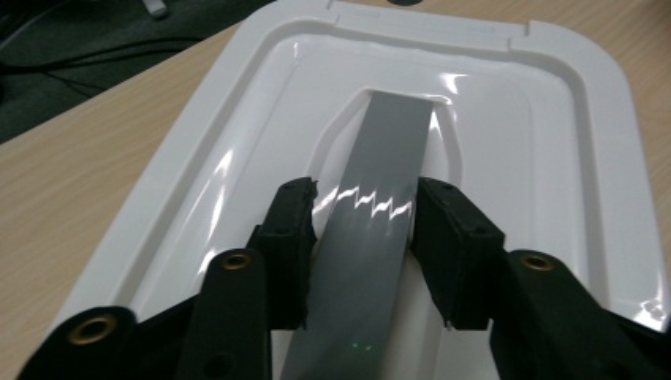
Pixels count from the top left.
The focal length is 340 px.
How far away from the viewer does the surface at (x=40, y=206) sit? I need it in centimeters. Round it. It's about 28 cm away.
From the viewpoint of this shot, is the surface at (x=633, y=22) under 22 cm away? No.
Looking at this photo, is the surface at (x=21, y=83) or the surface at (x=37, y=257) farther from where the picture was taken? The surface at (x=21, y=83) is further.
